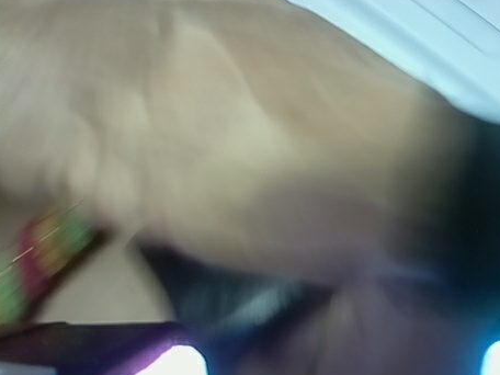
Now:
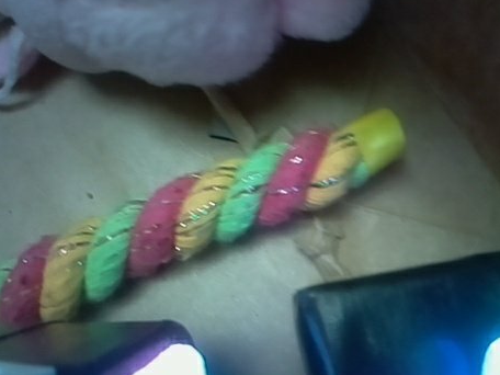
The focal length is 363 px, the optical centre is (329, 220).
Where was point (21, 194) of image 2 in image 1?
out of view
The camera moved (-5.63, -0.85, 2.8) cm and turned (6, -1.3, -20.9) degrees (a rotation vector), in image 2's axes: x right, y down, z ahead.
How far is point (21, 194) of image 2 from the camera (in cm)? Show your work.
Same point in image 1: out of view, so can't triangulate
Depth: about 8.8 cm
